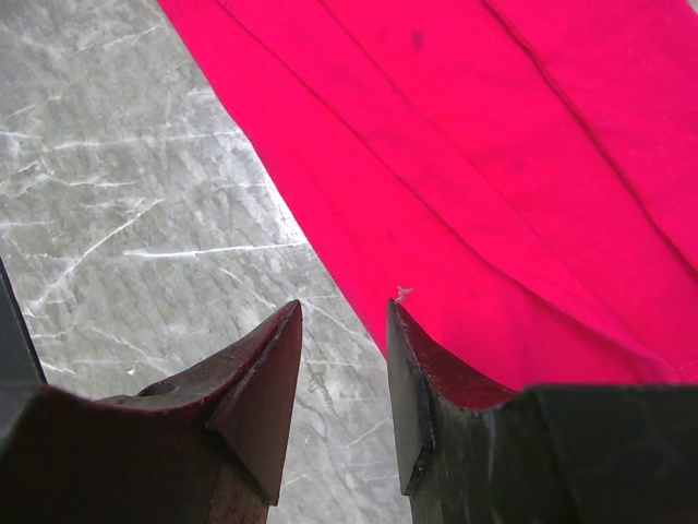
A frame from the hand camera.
Please tell me whether the point at <452, 305> or the point at <163, 111> is farther from the camera.

the point at <163, 111>

Please tell me whether the point at <69, 156> or the point at <529, 164> is farther from the camera.

the point at <69, 156>

Please tell me whether the point at <84, 117> or the point at <338, 254> is farther from the camera.

the point at <84, 117>

The point at <504, 215> is how far from the camera, in centimetres? Roughly is fine.

24 centimetres

how far the point at <163, 111> from the point at <84, 117>
In centimetres, please. Roughly is fine.

7 centimetres

